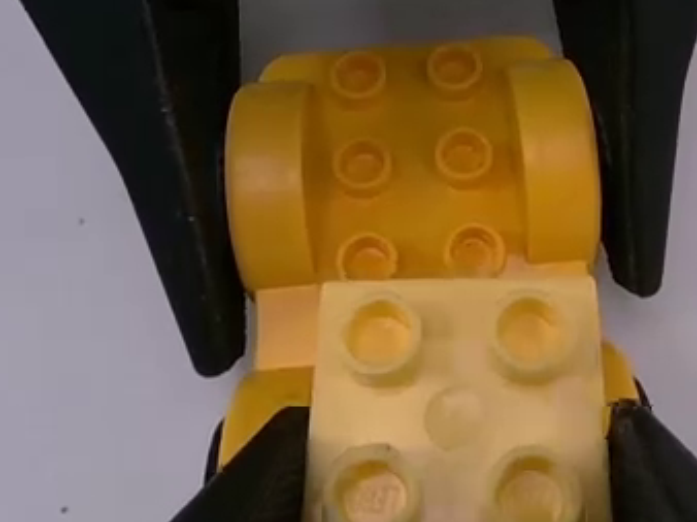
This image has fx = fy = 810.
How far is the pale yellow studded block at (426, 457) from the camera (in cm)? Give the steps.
Actual size ≈ 3.2 cm
Edge pixels: (310, 457), (605, 457)
Size in the image = 605 - 310 = 295 px
Distance = focal length · actual size / size in the image = 810 · 3.2 / 295 = 8.8 cm
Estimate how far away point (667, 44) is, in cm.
10.9
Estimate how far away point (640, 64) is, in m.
0.110
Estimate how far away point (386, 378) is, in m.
0.088
